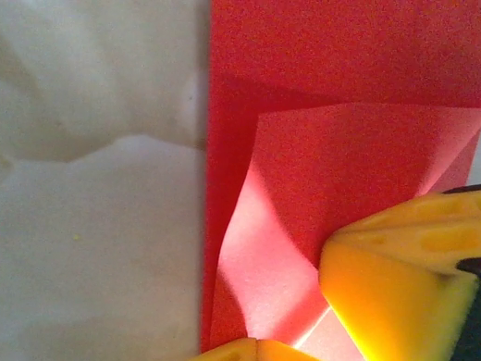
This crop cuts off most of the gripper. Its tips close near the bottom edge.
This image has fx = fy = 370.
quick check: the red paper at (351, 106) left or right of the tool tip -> right
